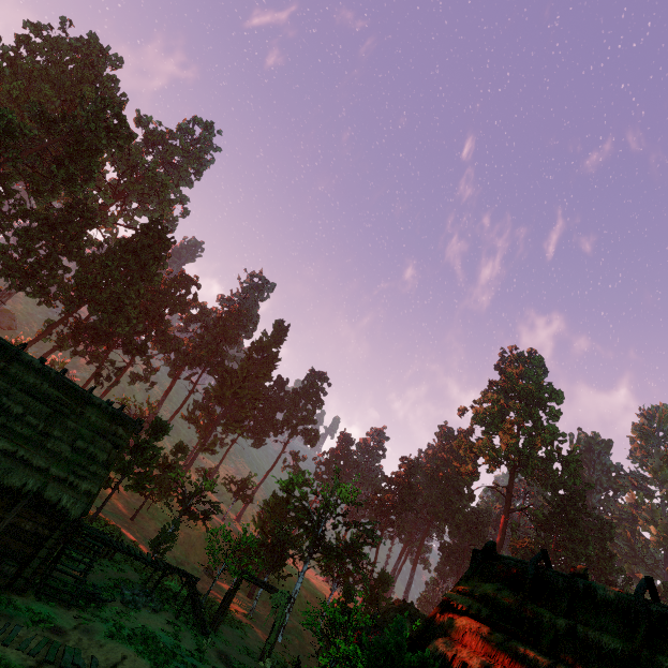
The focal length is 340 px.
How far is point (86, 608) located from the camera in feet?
50.6

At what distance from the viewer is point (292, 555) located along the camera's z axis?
111 feet

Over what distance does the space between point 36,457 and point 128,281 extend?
33.8m

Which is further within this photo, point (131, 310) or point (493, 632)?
point (131, 310)

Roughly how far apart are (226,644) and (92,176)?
151 ft

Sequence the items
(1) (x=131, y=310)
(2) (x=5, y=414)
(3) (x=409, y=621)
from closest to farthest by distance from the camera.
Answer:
(2) (x=5, y=414)
(3) (x=409, y=621)
(1) (x=131, y=310)

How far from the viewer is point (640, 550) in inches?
2746

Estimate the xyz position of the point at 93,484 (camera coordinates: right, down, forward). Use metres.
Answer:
(-11.58, 7.24, 16.61)

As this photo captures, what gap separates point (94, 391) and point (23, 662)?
66.1 metres

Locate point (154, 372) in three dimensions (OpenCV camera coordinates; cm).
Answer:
(-2641, 571, 5076)

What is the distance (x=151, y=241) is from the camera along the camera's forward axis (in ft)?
144

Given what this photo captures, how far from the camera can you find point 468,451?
58.7 m

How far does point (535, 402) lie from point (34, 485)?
68.8 meters

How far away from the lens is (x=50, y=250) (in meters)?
37.1

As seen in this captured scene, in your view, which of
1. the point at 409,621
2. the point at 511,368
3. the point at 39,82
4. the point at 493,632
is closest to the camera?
the point at 493,632

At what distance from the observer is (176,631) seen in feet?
59.3

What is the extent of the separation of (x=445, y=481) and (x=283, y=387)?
114ft

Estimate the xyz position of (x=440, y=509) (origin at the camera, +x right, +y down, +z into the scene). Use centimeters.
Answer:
(1864, 3088, 6017)

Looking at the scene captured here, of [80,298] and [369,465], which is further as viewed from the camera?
[369,465]

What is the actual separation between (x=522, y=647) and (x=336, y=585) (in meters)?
42.6

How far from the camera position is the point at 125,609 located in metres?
16.8

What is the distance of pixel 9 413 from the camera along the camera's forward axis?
52.0 ft
